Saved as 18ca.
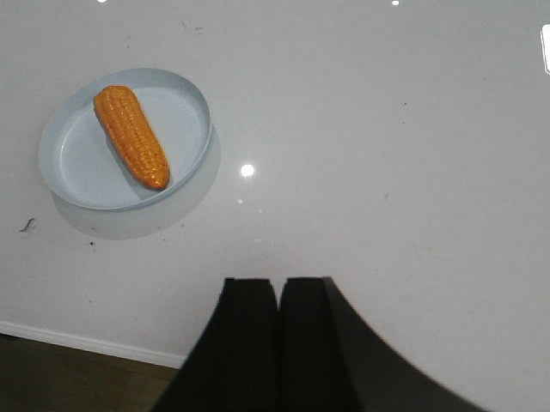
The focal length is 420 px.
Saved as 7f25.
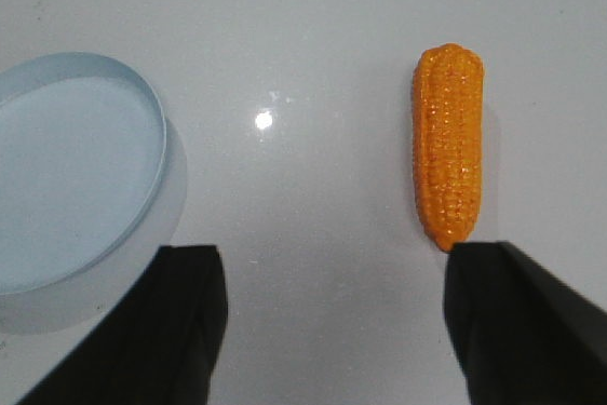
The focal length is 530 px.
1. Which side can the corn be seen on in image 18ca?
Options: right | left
left
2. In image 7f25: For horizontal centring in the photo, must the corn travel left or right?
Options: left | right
left
